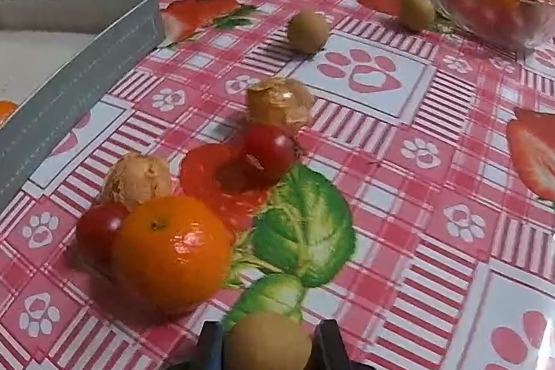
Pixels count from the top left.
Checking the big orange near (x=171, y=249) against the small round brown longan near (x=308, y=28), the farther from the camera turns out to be the small round brown longan.
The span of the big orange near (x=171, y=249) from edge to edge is 37 millimetres.
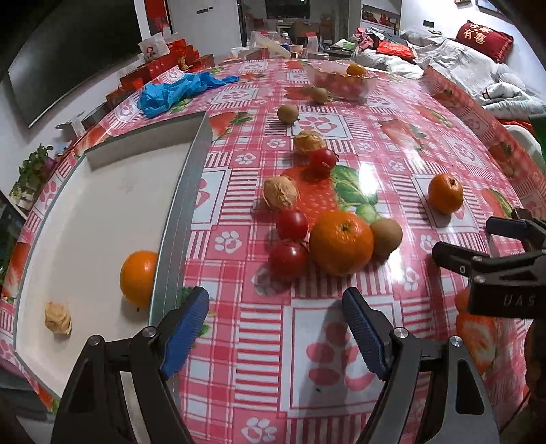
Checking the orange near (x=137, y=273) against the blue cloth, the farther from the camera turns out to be the blue cloth.
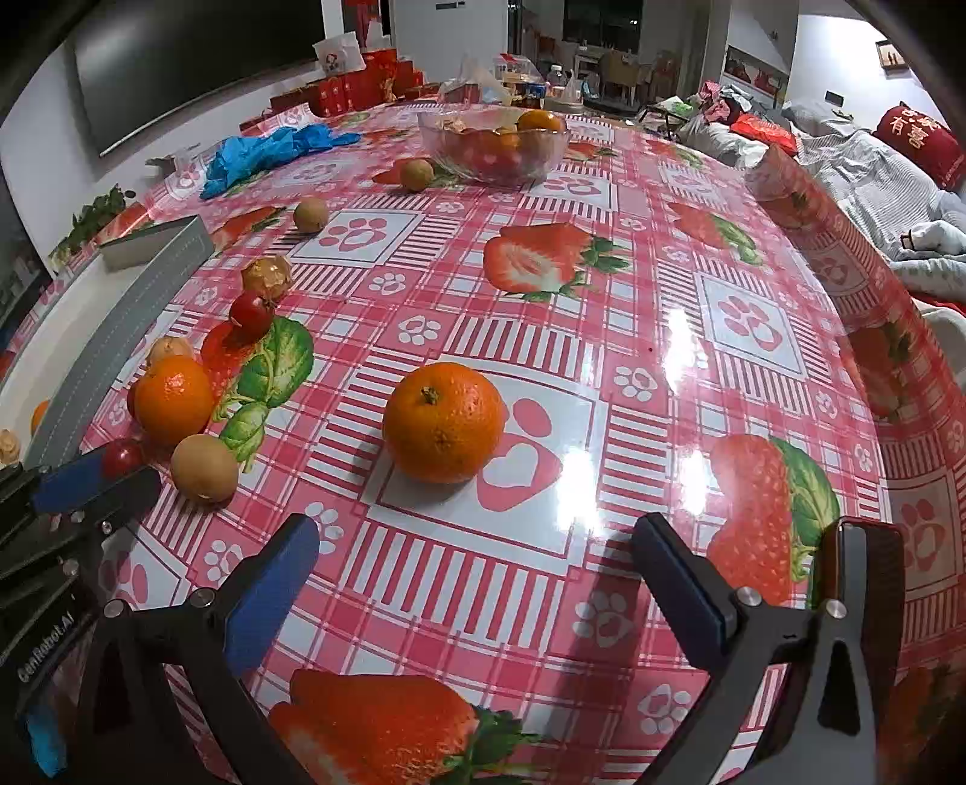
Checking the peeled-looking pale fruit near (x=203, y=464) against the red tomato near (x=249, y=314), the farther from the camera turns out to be the red tomato.
